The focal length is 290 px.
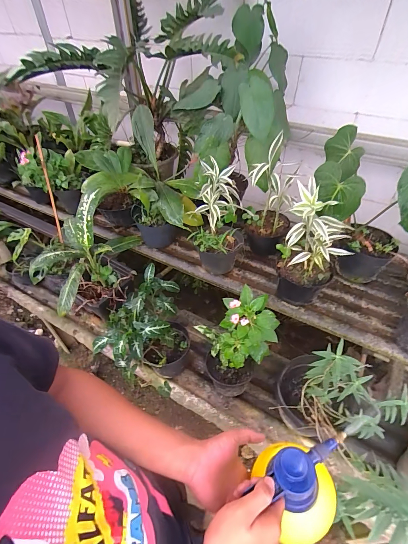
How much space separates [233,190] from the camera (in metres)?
0.948

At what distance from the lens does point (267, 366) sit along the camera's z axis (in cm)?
114.8

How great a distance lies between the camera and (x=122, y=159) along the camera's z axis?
1.359 meters

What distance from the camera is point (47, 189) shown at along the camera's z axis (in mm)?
1335

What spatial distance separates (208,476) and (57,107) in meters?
2.604

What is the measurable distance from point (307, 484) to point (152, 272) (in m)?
0.818

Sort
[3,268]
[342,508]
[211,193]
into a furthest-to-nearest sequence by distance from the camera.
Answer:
[3,268] → [211,193] → [342,508]

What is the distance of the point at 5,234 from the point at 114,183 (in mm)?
709

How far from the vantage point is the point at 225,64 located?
1.042 m

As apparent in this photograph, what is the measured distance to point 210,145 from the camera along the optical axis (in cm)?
91.9

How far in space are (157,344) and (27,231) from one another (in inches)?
35.66

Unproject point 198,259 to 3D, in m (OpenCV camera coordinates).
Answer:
(-0.022, -0.049, 1.167)

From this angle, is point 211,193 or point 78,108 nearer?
point 211,193

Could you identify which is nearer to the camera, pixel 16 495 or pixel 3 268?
pixel 16 495

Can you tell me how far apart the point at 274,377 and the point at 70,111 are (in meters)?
2.266

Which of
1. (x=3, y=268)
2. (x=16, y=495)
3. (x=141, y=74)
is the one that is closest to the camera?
(x=16, y=495)

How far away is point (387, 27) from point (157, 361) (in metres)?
1.507

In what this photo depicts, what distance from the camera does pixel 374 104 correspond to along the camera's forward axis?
1.280m

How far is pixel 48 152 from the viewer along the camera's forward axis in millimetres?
1306

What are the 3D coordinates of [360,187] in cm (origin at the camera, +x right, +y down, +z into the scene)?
(40.7, -21.9, 74.6)

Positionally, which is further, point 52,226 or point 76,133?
point 52,226

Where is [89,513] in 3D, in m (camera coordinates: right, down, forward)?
(-0.109, 0.230, 0.272)

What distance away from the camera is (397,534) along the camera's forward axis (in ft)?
1.536
